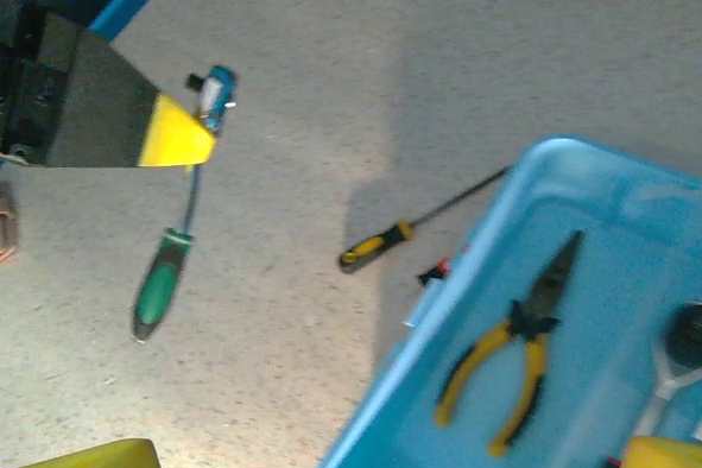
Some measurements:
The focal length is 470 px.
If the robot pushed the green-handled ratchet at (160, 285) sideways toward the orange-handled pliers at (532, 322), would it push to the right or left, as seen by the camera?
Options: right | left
right

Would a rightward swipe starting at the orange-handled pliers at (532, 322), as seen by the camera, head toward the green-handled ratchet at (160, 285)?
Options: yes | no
no

